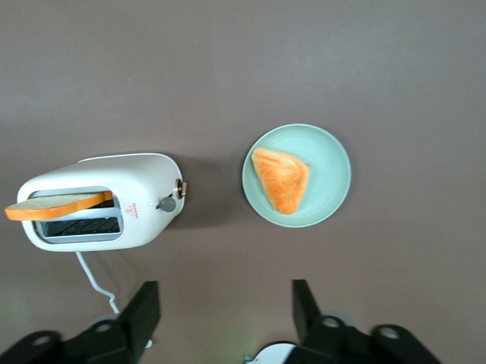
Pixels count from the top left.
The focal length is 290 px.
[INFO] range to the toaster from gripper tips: 13 inches.
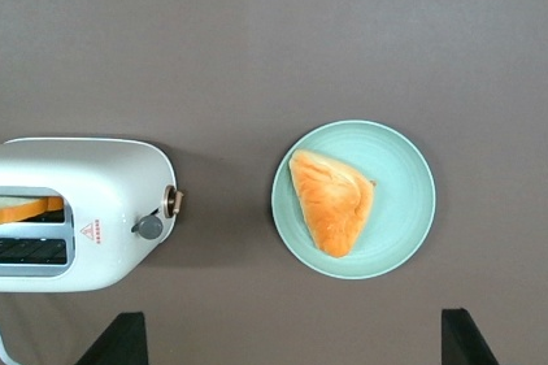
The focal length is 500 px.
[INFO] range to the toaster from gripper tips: 15 inches.
